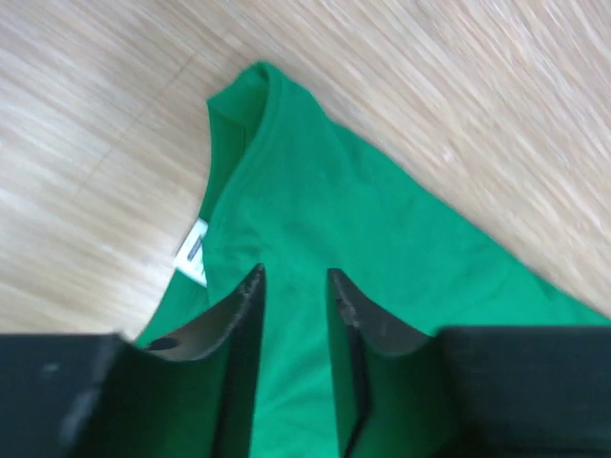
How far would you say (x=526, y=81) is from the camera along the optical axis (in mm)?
233

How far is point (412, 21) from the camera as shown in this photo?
0.672 ft

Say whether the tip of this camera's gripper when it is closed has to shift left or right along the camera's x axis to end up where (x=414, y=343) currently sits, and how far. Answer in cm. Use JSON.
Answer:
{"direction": "right", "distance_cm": 2.6}

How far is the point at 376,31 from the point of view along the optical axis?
0.663 feet

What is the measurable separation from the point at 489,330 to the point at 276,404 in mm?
267

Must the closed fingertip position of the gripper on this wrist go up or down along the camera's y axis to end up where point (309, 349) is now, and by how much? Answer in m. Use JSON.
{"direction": "down", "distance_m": 0.065}

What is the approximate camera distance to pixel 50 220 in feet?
0.649

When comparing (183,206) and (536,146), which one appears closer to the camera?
(183,206)

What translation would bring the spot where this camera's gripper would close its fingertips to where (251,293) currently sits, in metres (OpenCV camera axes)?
(-0.013, 0.001, -0.035)

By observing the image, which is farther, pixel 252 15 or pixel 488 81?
pixel 488 81

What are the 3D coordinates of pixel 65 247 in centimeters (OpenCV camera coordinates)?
(-13.3, 0.9, 20.4)

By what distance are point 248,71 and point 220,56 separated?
16 millimetres

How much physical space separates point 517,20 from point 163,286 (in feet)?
0.863

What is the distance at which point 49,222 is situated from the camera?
198 mm

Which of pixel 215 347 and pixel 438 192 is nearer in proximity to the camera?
pixel 215 347

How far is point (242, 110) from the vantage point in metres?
0.197

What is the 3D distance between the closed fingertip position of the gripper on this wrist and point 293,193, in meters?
0.079

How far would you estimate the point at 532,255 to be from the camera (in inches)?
11.13

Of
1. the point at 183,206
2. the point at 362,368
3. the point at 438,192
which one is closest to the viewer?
the point at 362,368

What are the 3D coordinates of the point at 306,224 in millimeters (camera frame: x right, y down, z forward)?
(0, -4, 226)

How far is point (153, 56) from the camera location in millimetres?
183

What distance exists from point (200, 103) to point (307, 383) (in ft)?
0.662

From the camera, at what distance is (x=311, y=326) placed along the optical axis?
25.5 centimetres

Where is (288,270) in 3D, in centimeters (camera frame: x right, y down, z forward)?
(-1.1, 2.5, 23.5)

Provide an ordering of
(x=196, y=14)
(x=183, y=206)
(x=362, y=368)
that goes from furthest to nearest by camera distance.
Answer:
(x=183, y=206) → (x=196, y=14) → (x=362, y=368)

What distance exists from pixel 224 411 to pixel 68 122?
0.592 feet

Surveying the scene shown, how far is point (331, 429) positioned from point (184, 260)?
0.183 m
